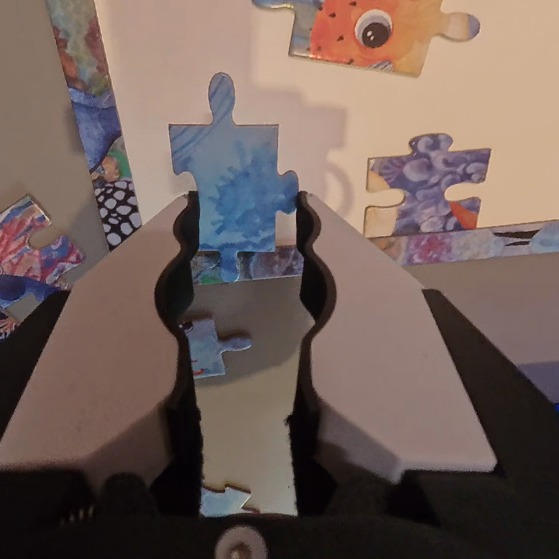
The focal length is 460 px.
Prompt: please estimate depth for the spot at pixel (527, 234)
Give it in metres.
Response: 0.201 metres

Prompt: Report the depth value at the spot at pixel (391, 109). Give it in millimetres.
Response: 166 millimetres

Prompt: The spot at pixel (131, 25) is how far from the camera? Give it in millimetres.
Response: 141 millimetres

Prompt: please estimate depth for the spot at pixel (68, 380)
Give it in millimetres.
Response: 73 millimetres

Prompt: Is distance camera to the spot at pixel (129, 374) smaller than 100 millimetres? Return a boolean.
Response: true

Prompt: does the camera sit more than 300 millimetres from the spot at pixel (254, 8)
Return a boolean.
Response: false

